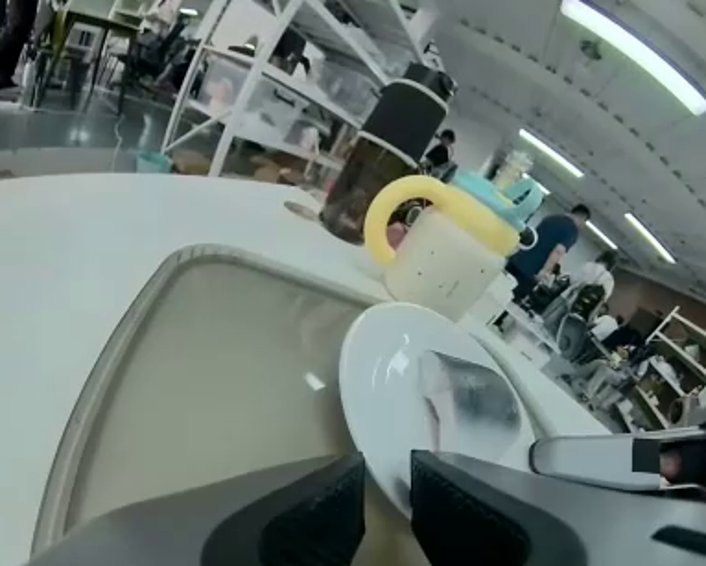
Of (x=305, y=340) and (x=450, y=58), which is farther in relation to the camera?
(x=450, y=58)

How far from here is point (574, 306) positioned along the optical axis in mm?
2227

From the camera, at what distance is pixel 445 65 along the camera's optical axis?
377.9 cm

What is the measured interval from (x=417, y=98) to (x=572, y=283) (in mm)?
2910

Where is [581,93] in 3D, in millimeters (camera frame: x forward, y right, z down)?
(2268, 2494, -2279)

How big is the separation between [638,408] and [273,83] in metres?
5.33

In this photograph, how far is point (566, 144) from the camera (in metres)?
3.39

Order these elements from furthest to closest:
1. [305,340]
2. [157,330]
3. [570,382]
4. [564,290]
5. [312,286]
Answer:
[570,382] > [564,290] > [312,286] > [305,340] > [157,330]

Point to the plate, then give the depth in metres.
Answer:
[386,371], 0.143 metres

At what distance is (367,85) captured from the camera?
6.567 ft

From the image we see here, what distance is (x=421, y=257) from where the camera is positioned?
0.29m

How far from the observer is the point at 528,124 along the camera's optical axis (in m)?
3.73

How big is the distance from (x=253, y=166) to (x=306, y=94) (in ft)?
1.92

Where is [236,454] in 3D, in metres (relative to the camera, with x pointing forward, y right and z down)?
(0.105, -0.052, 0.073)

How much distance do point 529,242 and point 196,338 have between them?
14.17 inches

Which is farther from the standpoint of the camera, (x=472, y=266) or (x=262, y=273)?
(x=472, y=266)

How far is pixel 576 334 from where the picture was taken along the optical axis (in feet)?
7.20

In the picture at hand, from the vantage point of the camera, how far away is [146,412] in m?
0.10
